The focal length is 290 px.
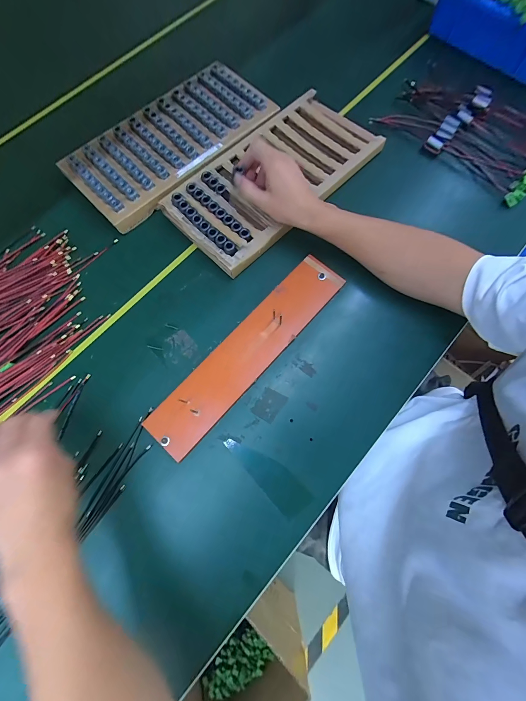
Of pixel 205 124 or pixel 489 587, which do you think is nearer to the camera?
pixel 489 587

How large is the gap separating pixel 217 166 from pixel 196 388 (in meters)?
0.368

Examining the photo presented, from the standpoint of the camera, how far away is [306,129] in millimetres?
505

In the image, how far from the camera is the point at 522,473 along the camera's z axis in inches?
8.05

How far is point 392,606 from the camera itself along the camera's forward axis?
0.757 ft

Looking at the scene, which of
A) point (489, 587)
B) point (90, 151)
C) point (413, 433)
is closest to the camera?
point (489, 587)

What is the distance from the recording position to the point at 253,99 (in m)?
0.509

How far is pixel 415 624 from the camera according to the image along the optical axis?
202 mm

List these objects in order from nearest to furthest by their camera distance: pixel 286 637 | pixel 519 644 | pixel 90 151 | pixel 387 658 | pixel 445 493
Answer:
1. pixel 519 644
2. pixel 387 658
3. pixel 445 493
4. pixel 90 151
5. pixel 286 637

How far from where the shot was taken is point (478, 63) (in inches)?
19.74

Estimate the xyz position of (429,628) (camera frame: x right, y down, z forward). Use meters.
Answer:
(0.109, 0.183, 0.188)

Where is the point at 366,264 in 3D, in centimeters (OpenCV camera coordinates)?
(15.4, -12.8, 42.3)

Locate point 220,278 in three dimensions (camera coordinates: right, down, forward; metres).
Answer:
(-0.066, -0.112, 0.445)

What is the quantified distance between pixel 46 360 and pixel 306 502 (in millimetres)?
407

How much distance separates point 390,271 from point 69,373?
1.585 ft

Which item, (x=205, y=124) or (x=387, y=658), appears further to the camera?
(x=205, y=124)

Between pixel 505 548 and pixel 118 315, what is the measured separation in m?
0.478

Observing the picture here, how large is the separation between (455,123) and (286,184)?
1.189 ft

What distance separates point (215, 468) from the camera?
366 mm

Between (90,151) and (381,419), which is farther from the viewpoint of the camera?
(90,151)

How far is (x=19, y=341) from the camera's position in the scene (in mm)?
411

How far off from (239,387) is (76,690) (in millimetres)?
294

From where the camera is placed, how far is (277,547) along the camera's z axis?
1.114ft
